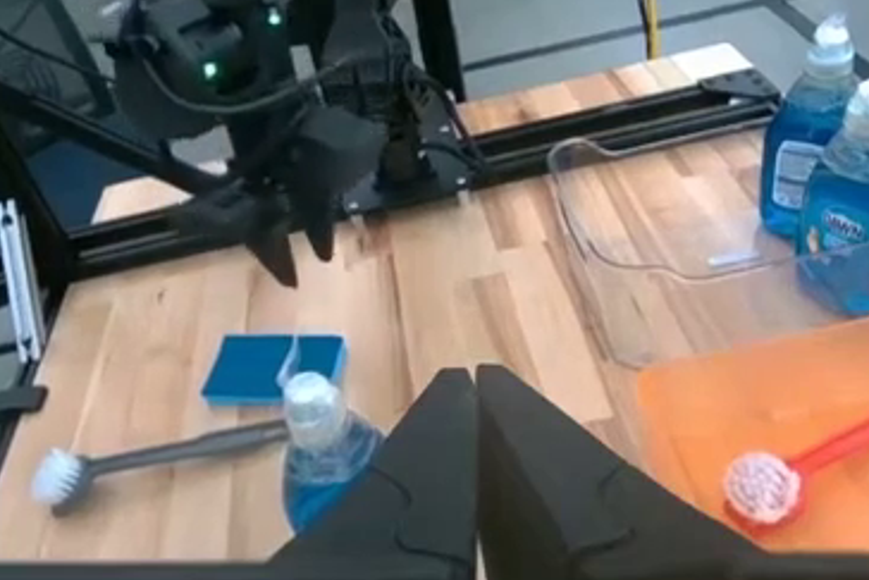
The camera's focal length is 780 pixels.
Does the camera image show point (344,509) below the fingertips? Yes.
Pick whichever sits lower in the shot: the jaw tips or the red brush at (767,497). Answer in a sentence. The red brush at (767,497) is lower in the shot.
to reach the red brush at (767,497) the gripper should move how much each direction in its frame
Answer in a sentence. The displacement from the fingertips to the red brush at (767,497) in the end-effector frame is 0.193 m to the right, 0.214 m down and 0.262 m forward.
